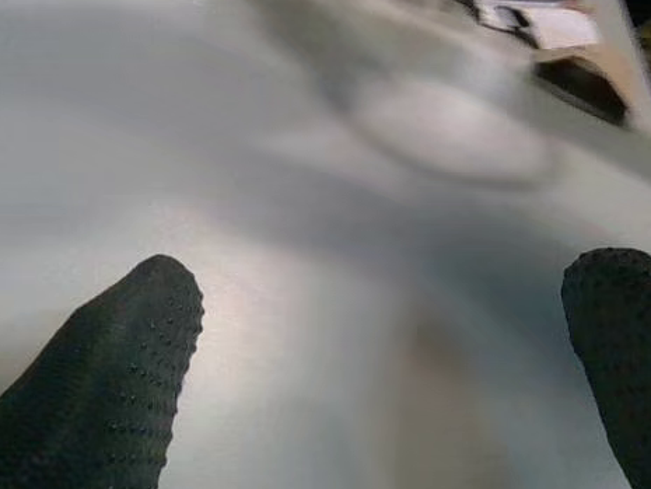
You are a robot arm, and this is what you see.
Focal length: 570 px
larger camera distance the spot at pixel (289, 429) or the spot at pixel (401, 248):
The spot at pixel (401, 248)
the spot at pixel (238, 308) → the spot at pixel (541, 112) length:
0.205 meters
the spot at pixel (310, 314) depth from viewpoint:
0.134 meters
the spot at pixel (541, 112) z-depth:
0.272 meters
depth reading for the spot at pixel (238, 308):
0.128 meters
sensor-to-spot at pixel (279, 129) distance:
0.182 meters
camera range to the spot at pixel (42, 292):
0.114 meters
